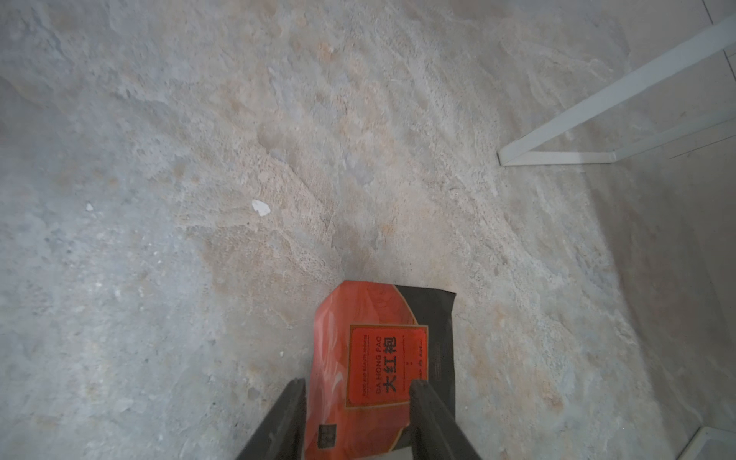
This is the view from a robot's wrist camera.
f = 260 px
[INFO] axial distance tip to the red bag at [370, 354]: 20 mm
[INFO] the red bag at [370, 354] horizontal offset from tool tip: right 6 mm
